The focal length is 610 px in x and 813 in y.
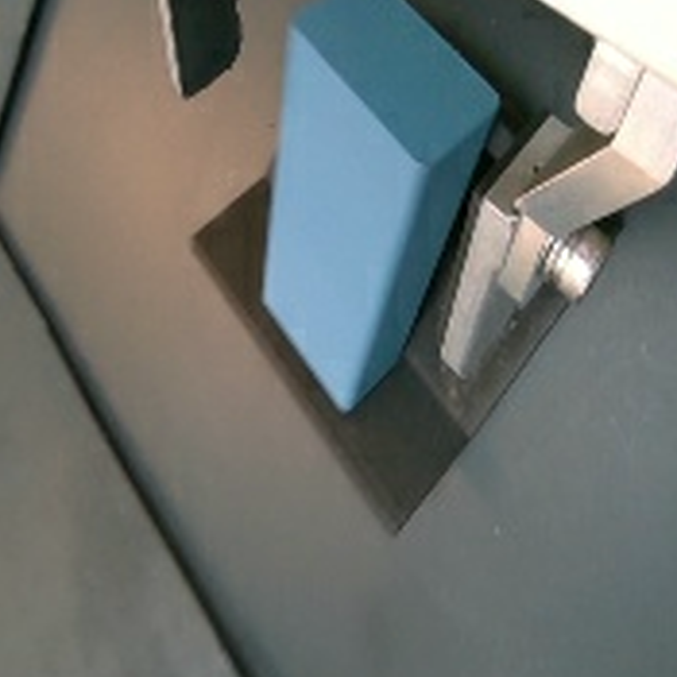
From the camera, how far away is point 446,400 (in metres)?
0.233

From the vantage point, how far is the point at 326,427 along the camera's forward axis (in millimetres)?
225

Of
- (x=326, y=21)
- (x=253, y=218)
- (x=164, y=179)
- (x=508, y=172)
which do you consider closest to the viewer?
(x=508, y=172)

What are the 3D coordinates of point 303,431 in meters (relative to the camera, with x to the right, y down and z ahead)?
(-0.016, 0.031, 0.274)

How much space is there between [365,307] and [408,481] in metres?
0.062

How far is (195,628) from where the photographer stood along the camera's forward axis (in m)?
0.298

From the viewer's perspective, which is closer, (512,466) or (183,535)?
(512,466)

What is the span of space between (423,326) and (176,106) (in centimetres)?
15.0

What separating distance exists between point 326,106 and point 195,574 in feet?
0.730

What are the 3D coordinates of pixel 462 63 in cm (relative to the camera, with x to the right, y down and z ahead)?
(3.2, -5.4, 15.6)

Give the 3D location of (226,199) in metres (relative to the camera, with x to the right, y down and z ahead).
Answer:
(-0.053, -0.049, 0.280)

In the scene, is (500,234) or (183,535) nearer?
(500,234)

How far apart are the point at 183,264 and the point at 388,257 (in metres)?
0.161

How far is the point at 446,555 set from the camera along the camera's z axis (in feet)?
0.812

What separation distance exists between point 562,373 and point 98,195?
244 millimetres

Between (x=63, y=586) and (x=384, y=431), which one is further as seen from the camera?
(x=63, y=586)

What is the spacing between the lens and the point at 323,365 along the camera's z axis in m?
0.220

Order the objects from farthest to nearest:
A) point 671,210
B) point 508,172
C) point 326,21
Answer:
point 671,210 > point 326,21 > point 508,172

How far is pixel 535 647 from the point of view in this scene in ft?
0.769

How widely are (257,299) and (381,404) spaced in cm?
5.7

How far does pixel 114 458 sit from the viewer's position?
32.2 centimetres

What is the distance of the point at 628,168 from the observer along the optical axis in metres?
0.091

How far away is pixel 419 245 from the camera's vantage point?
169 millimetres
